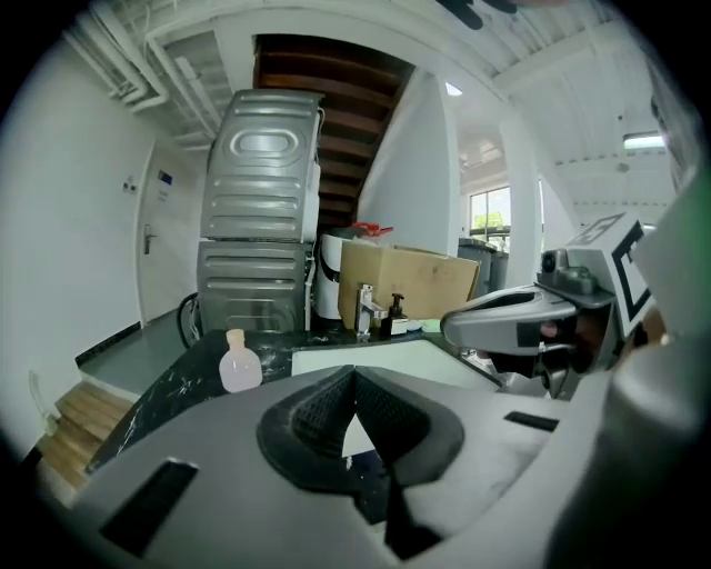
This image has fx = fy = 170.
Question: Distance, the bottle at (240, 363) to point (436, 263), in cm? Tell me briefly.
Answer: Approximately 66.8 centimeters.

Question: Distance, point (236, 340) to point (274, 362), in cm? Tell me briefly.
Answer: Approximately 13.2 centimeters.

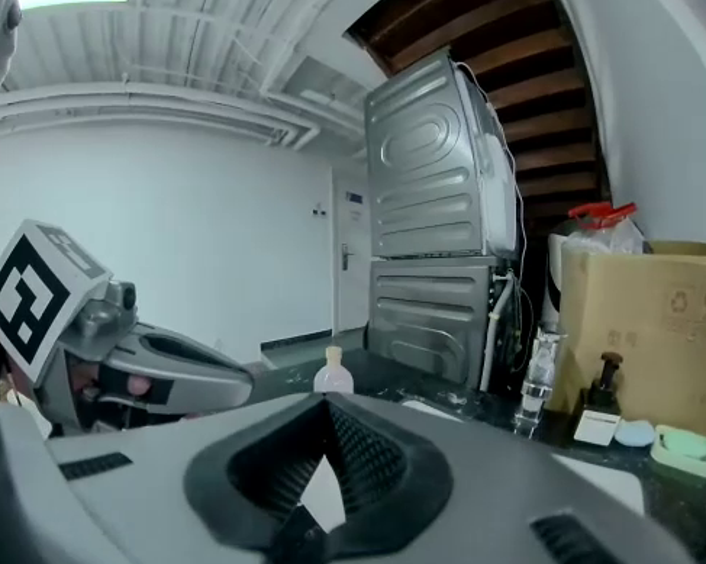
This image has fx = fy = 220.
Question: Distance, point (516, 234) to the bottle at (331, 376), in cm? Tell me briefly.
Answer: Approximately 86.1 centimeters.

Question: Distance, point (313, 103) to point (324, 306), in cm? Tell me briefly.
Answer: Approximately 213.5 centimeters.

